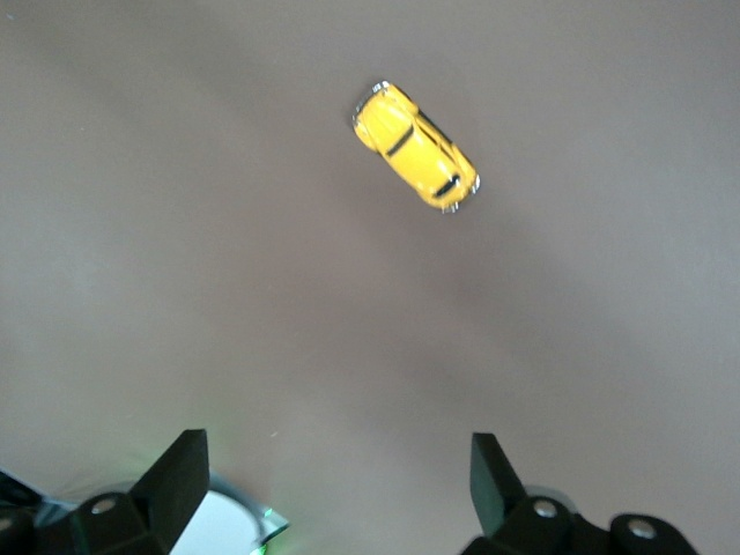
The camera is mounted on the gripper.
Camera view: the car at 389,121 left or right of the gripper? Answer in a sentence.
For alignment with the car at 389,121, the direction of travel is right.
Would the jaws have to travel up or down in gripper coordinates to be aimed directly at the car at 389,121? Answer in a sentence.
For pointing at the car at 389,121, the required vertical shift in gripper coordinates is up.
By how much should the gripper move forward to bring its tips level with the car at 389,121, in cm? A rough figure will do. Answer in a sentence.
Along where the gripper points, the separation between its tips and the car at 389,121 is 19 centimeters.
